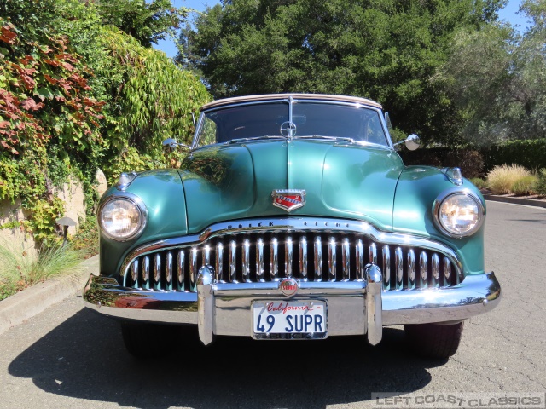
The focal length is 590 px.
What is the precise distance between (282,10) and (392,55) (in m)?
6.13

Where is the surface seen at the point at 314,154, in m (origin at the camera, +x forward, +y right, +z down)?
(3.28, 0.23, -0.28)

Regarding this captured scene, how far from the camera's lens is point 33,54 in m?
5.66

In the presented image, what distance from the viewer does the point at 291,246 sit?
288cm

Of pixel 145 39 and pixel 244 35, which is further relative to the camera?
pixel 244 35

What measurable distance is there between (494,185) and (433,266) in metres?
17.2

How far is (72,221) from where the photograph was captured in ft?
19.6

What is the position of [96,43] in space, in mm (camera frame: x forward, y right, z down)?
(7012, -2098, -1925)

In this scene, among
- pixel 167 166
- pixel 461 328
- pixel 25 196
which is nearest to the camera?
pixel 461 328

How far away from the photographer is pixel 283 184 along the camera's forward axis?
304cm

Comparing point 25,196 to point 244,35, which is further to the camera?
point 244,35

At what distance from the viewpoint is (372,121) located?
4.64 m

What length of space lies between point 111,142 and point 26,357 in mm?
4633

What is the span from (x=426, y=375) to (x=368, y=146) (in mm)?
1669

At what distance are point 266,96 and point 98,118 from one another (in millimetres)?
2902

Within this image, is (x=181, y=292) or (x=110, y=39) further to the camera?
(x=110, y=39)

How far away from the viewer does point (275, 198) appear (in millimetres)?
2990

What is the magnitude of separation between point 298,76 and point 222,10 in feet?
36.3

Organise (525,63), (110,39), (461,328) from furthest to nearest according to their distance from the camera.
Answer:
(525,63) → (110,39) → (461,328)

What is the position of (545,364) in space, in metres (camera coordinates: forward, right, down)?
(3.40, 1.57, 0.92)

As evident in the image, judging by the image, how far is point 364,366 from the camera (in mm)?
3459

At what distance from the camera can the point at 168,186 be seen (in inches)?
131

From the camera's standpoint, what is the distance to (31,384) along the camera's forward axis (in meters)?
3.24
